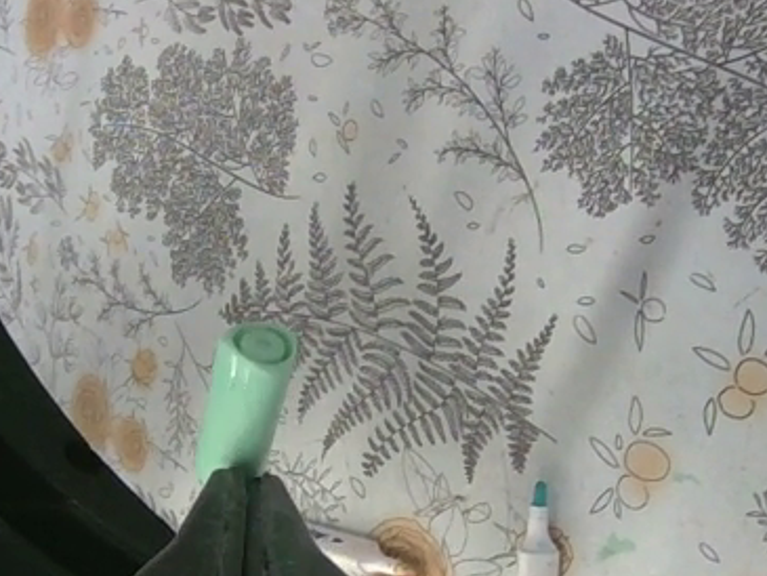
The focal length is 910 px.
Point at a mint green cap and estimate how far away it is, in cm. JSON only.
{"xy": [236, 400], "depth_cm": 14.0}
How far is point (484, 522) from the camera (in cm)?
29.2
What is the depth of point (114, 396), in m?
0.456
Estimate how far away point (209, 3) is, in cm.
38.8
